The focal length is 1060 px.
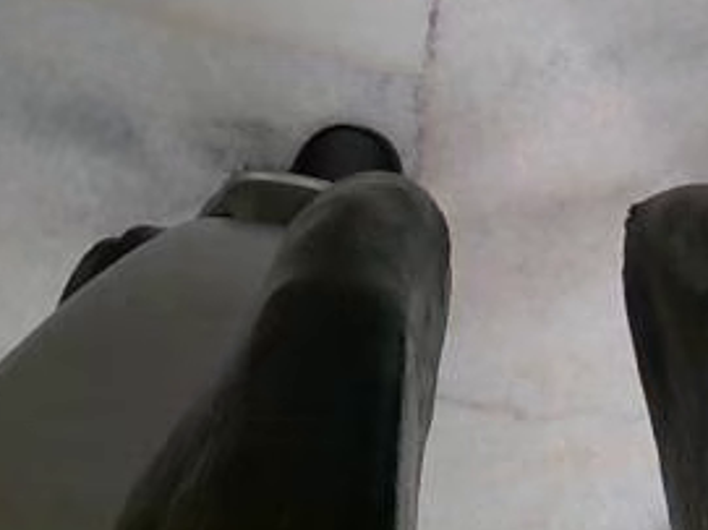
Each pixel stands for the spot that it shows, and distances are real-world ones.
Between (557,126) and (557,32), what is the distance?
0.056 m

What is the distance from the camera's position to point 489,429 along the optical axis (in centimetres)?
65.6

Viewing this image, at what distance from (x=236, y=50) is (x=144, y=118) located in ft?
0.221

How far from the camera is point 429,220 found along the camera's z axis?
91 millimetres

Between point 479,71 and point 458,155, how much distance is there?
0.051 metres

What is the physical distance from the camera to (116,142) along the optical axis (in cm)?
64.7

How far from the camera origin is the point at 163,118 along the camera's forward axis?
25.28 inches

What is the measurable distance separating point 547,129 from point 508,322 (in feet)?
0.391

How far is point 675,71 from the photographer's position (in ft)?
1.984

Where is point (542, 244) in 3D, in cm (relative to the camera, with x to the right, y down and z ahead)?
(11.3, -1.3, 63.1)

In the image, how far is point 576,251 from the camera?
0.630 meters

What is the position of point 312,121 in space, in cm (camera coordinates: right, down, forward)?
(-2.4, -8.6, 63.3)

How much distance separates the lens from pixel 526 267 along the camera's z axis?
635 mm

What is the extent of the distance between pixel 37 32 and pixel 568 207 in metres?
0.329

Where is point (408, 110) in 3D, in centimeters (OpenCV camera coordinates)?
(3.3, -9.2, 62.6)

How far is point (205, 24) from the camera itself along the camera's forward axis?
63.0 cm

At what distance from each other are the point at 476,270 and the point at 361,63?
0.463 feet

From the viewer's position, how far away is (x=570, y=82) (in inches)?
24.11
